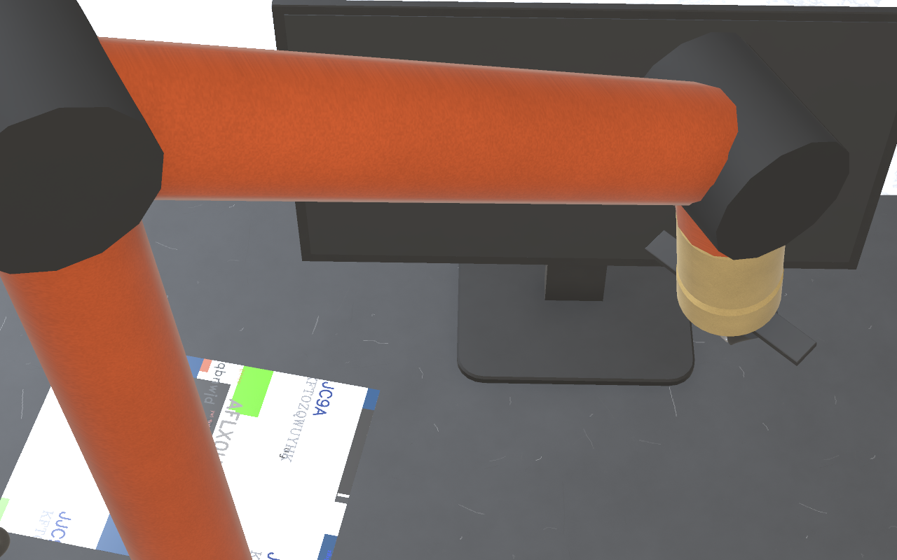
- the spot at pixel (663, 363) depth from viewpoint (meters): 1.5
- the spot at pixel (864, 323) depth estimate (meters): 1.5
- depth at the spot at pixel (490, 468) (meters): 1.4
